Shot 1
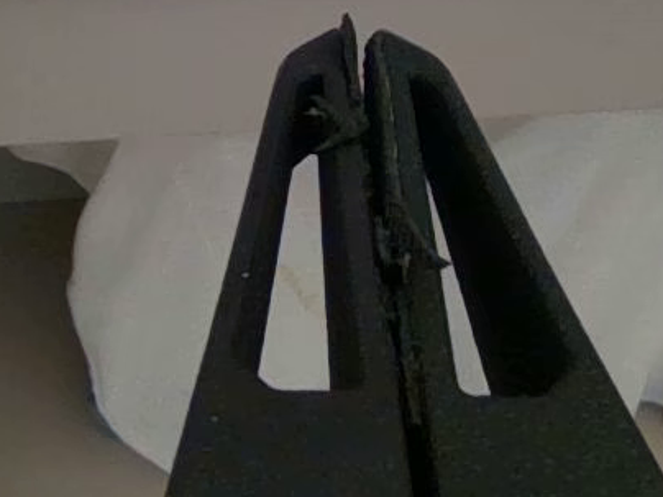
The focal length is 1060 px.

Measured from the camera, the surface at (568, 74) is 45 cm away.
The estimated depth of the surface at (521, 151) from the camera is 62 cm.
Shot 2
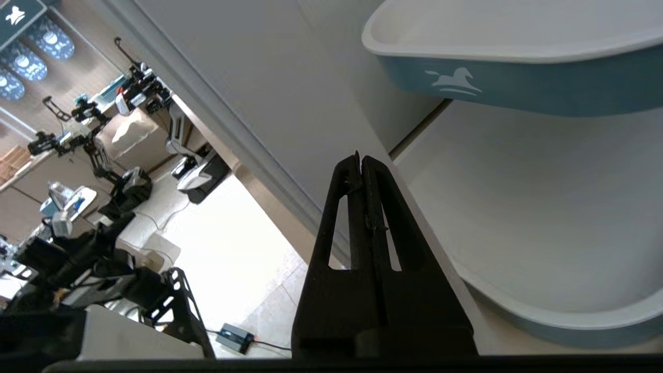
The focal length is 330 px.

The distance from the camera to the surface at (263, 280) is 204 cm.
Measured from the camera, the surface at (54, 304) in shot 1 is 86 cm away.
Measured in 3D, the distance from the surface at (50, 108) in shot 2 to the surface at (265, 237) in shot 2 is 322 cm.
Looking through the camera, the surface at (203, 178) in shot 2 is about 330 cm away.
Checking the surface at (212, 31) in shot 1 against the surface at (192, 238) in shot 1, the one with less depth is the surface at (212, 31) in shot 1.
